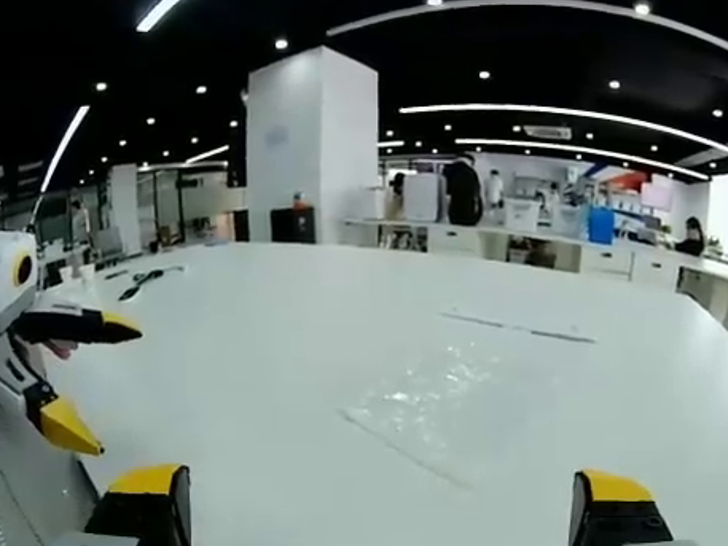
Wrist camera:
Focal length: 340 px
From the camera's point of view, is point <617, 292> or point <524, 152> farther away? Tell me briefly. It's point <524, 152>.
what depth is point <327, 153> at
A rough figure will do. Tell me briefly. Roughly 10ft from the viewpoint.
What's the depth to point <352, 105>? A rough figure will do. Tell me briefly. About 11ft from the camera.
Point <368, 124> or point <182, 443>: which one is farther away from the camera? Tell me briefly. My answer is point <368, 124>.
In this photo, does point <410, 335> lie less than 0.9ft from the point the shot was taken from? no
